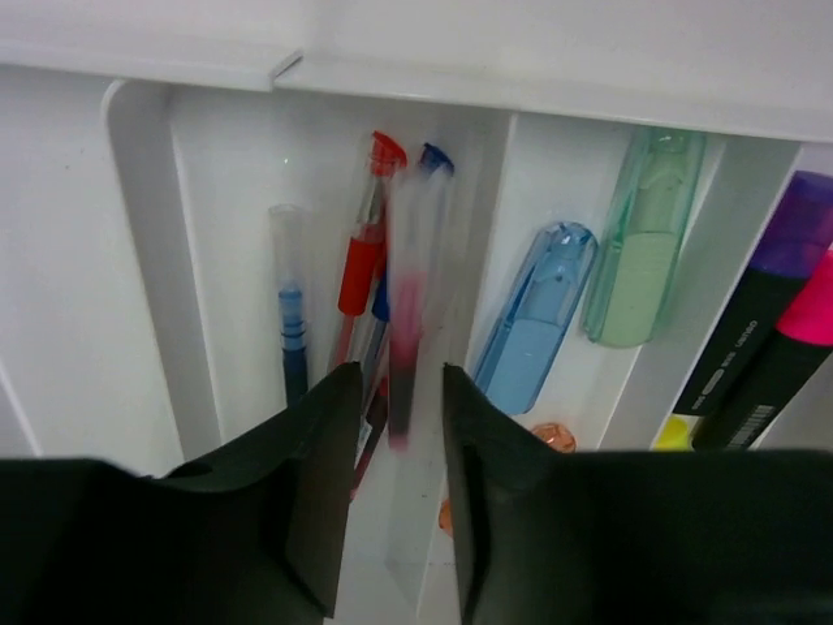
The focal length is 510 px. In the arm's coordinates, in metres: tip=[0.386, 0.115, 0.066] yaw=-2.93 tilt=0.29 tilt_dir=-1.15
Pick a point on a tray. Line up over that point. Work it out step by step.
Tray: pixel (141, 261)
Going straight down, the gripper lands at: (408, 303)
Offset right in the image: about -0.077 m
Offset up in the image: about 0.028 m
Image right, in the arm's axes = (cos(yaw), sin(yaw)) = (cos(-2.93), sin(-2.93)) = (-0.978, -0.210)
Image up, in the arm's axes = (-sin(yaw), cos(yaw)) = (0.210, -0.978)
Move = offset right * image right + offset up * image up = -0.077 * (-0.978, -0.210) + 0.028 * (0.210, -0.978) = (0.081, -0.011) m
Goal = tip + move = (0.386, 0.115) + (0.081, -0.011) = (0.467, 0.104) m
Length of the move = sqrt(0.081^2 + (-0.011)^2) = 0.082 m
Lined up already (within 0.02 m)? 0.082 >= 0.02, so no
